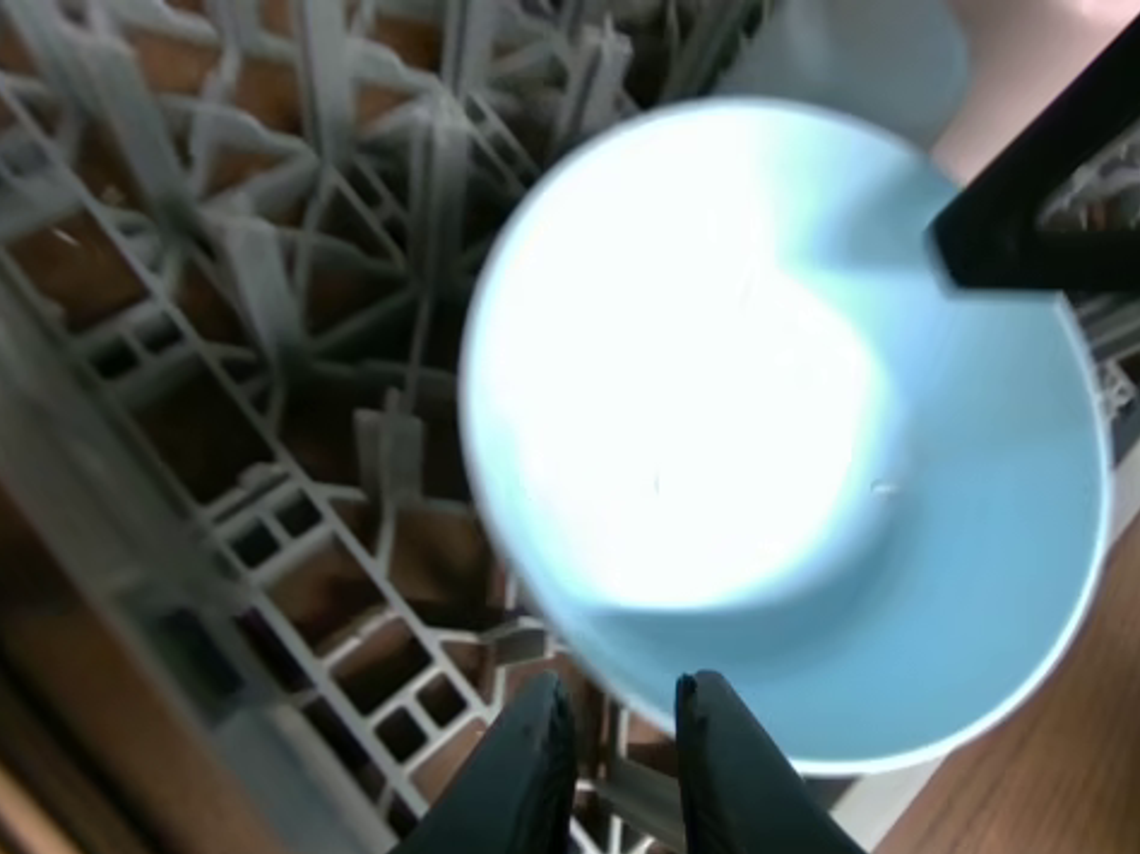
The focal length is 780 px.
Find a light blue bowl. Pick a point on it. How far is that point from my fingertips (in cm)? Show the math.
Where the fingertips would meet: pixel (618, 711), depth ~ 9.5 cm
Light blue bowl: pixel (782, 434), depth ~ 17.3 cm
Forward = object depth - fingertip depth = 17.3 - 9.5 = 7.8 cm
Right of the fingertips ~ 3.5 cm
Down from the fingertips ~ -3.4 cm
Straight-line distance = sqrt(forward**2 + right**2 + down**2) = sqrt(7.8**2 + 3.5**2 + (-3.4)**2) = 9.2 cm
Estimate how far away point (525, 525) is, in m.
0.140
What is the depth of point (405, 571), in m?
0.235
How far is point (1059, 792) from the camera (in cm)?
27.7
